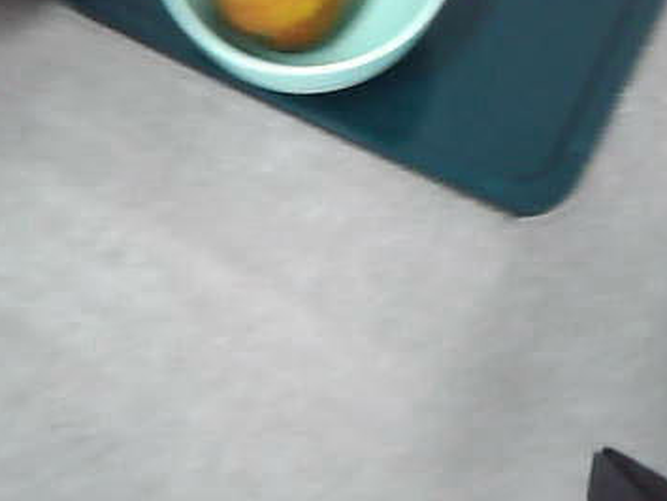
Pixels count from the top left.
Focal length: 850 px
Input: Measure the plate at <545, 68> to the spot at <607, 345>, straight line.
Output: 5.0 in.
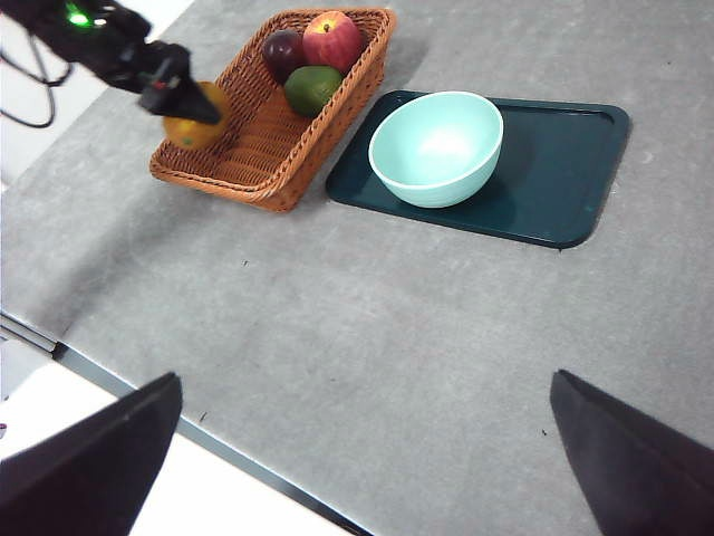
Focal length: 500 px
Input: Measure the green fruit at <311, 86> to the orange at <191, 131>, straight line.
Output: 5.5 in.
